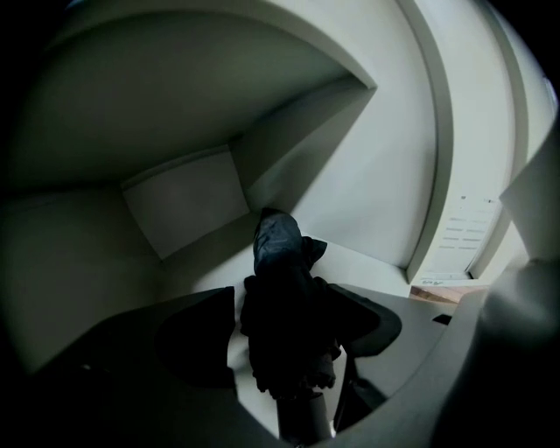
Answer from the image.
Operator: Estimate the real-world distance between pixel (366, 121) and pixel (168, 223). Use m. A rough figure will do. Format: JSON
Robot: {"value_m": 0.42}
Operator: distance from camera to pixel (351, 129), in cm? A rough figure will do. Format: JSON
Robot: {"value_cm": 10}
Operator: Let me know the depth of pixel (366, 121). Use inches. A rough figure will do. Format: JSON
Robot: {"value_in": 4}
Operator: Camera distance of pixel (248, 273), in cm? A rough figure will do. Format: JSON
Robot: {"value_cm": 19}
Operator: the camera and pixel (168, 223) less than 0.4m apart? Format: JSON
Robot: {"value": true}
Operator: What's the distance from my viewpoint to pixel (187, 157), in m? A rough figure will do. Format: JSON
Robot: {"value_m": 0.26}
